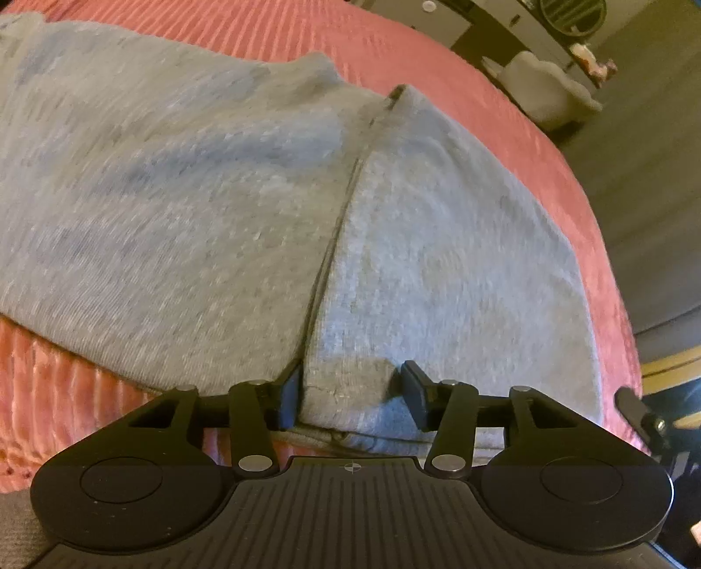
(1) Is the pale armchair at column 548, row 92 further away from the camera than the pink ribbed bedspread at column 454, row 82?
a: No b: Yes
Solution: b
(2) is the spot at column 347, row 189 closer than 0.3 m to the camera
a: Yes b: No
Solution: a
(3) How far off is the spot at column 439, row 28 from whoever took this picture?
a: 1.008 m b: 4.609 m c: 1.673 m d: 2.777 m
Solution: a
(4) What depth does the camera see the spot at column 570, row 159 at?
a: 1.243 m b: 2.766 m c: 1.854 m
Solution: a
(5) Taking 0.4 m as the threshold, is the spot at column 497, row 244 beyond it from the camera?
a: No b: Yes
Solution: a
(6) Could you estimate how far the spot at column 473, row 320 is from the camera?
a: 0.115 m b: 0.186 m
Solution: b
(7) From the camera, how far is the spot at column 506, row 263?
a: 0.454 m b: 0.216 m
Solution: b
